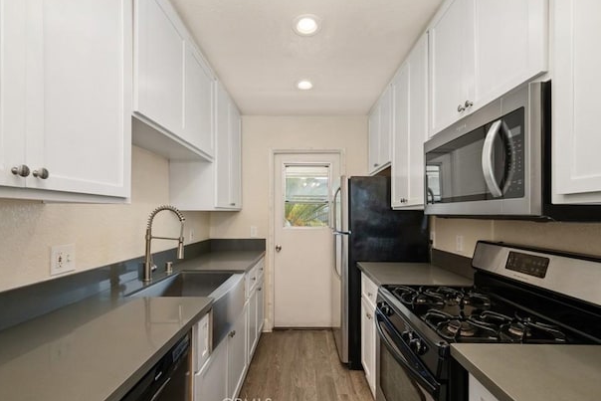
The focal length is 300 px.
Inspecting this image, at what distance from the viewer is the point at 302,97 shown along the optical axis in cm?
284

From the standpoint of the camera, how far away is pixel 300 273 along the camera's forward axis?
3.42 meters

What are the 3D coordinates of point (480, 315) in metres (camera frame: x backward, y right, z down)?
(-1.26, 0.76, 0.49)

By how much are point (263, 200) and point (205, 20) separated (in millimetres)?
2016

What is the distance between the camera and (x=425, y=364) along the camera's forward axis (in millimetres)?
1117

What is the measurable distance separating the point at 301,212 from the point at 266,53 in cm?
188

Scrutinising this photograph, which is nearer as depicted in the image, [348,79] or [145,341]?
[145,341]

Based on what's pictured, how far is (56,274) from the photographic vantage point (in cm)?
122

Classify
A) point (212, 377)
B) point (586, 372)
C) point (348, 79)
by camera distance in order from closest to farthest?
point (586, 372) < point (212, 377) < point (348, 79)

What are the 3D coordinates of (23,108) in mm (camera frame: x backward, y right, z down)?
(-744, -697, -230)

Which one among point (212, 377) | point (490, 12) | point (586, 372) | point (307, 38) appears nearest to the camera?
point (586, 372)

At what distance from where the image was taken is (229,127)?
282 centimetres

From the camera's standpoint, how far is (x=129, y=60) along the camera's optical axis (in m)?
1.18

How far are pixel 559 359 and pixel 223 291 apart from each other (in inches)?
55.9

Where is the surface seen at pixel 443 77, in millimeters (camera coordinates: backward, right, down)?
(-1576, 753, -651)

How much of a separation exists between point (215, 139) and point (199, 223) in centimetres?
103

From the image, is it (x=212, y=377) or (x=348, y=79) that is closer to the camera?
(x=212, y=377)

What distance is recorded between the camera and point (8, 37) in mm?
706

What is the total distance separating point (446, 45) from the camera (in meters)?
1.53

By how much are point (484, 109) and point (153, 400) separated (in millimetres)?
1526

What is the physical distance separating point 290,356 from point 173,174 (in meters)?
1.93

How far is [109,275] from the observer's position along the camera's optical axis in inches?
60.8

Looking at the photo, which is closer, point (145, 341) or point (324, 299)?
point (145, 341)
